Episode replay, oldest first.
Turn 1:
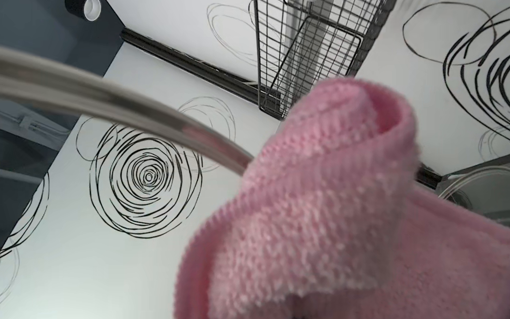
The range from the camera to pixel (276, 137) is 3 in.
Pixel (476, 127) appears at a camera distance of 22 in.
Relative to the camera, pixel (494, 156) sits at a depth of 23 in.
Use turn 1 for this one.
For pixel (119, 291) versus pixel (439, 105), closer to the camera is pixel (439, 105).
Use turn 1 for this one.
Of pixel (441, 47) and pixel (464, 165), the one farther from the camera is pixel (464, 165).
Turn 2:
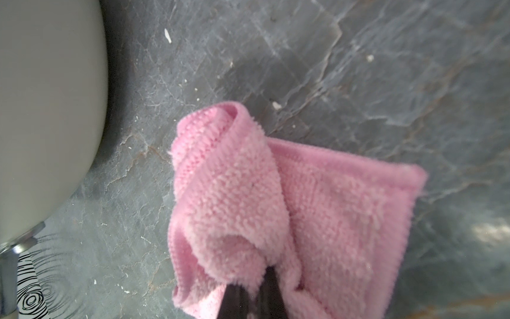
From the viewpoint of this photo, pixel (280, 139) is 4 in away.
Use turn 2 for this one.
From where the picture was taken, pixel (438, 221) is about 3 in away.
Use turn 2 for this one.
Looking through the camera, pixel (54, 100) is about 4 in away.
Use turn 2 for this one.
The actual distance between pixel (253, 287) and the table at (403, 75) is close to 3 in.
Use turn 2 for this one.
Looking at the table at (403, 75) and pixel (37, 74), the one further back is pixel (37, 74).
